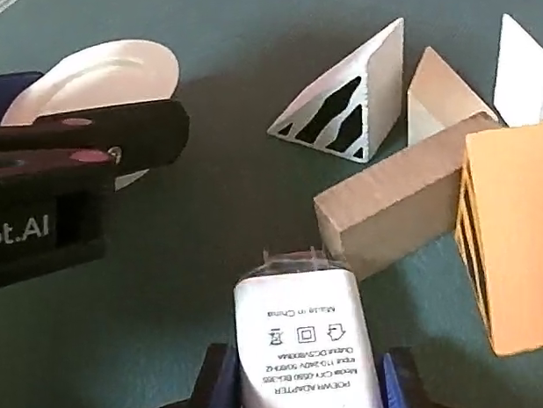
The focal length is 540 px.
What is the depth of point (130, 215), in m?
0.18
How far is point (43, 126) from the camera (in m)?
0.10
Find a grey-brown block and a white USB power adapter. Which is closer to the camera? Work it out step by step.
Grey-brown block: at (389, 208), depth ≈ 13.5 cm
White USB power adapter: at (311, 399), depth ≈ 10.5 cm
Depths: 10.5 < 13.5
Closer: white USB power adapter
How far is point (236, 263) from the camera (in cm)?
16.1
